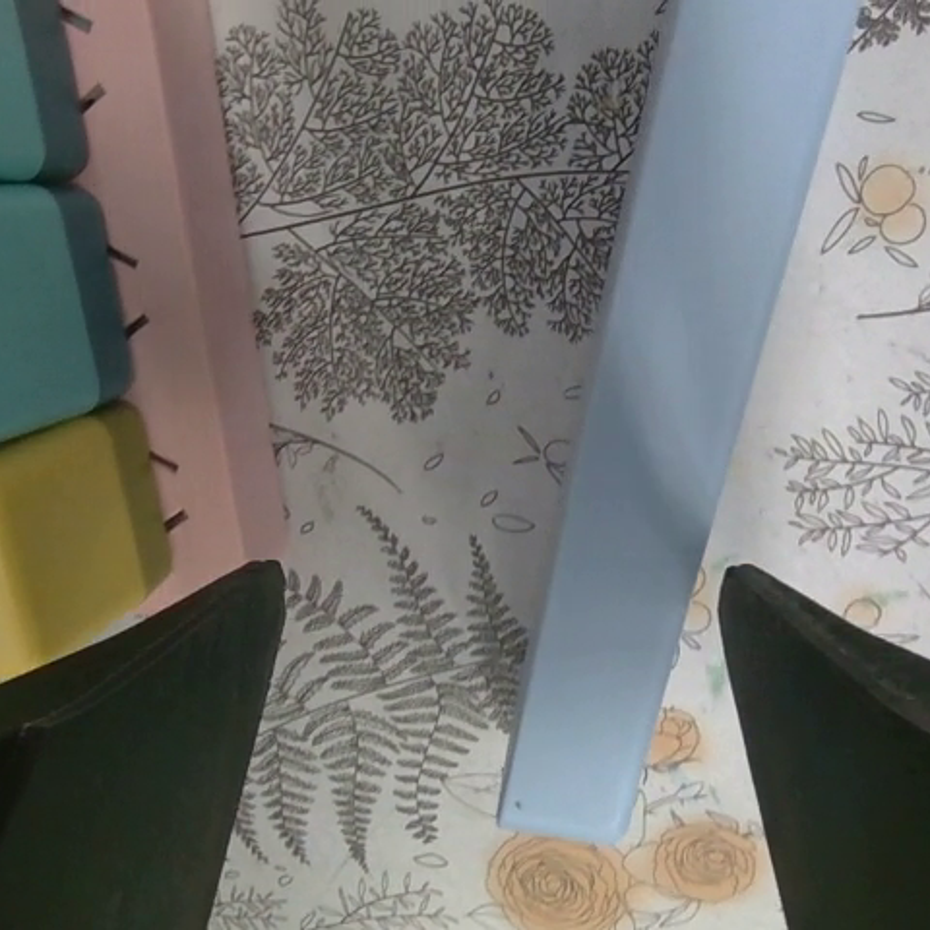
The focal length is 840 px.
- If a person has spotted the pale blue power strip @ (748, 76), is looking rightward in the picture the right advice for finding the yellow plug?
- No.
- In a mirrored, selfie-style preview of this shot, which way from the pale blue power strip is the yellow plug: left or right?
- Right.
